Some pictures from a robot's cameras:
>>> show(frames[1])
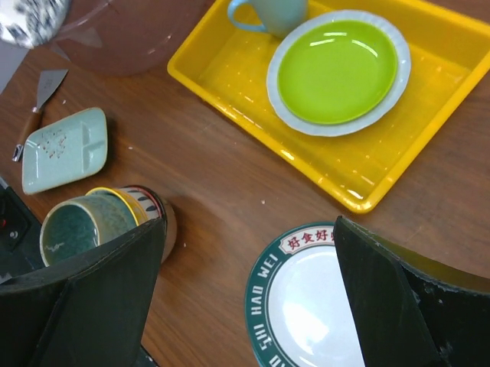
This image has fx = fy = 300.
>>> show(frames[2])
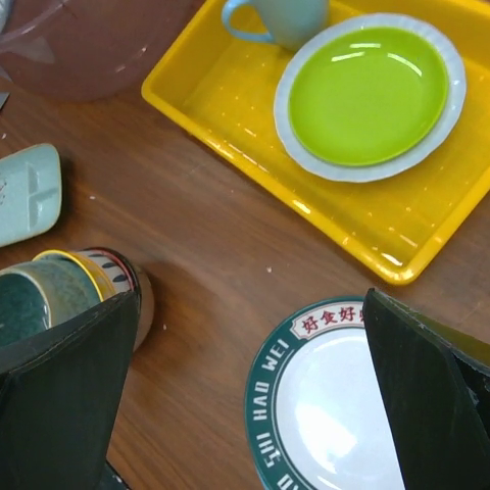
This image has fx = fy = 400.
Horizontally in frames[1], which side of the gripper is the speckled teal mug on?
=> left
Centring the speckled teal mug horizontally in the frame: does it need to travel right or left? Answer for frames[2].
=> right
